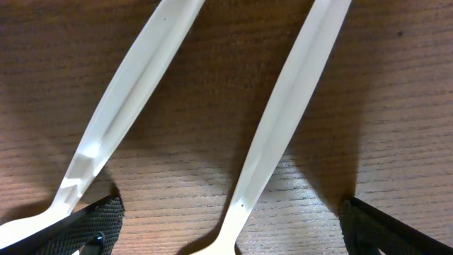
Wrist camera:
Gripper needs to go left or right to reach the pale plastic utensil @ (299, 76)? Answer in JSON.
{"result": "right"}
